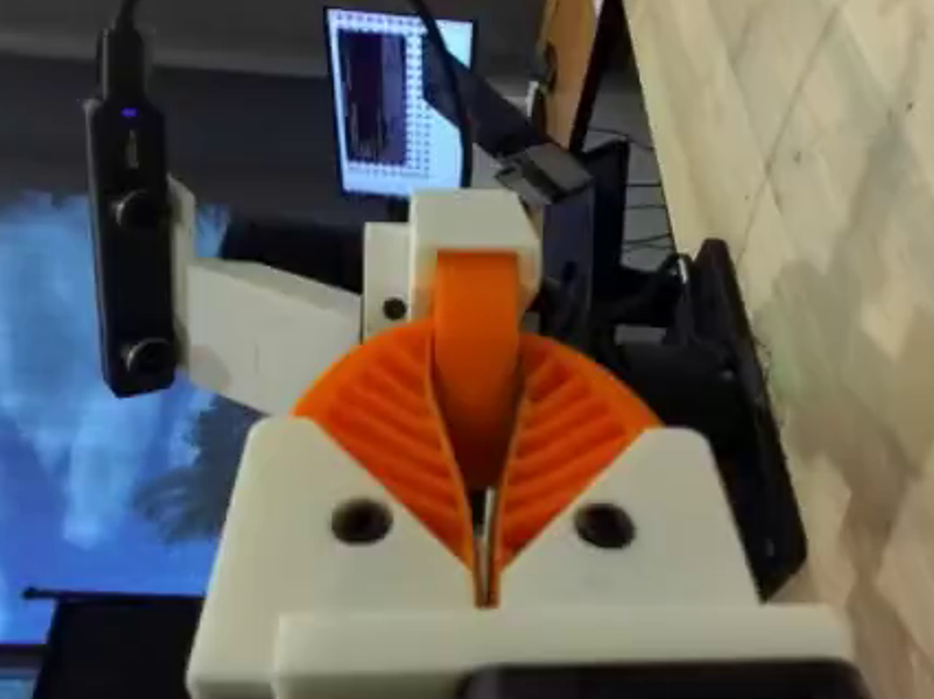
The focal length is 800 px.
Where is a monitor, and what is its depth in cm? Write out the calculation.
Location: (398, 141)
Opposite edges: (386, 15), (403, 196)
Apparent size = sqrt((403 - 386)^2 + (196 - 15)^2) = 182 px
Real size: about 45.9 cm
Depth = focal length * real size / apparent size = 800 * 45.9 / 182 = 201.8 cm
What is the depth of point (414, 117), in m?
2.008
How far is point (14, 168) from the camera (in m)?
2.253
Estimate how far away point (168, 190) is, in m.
0.309
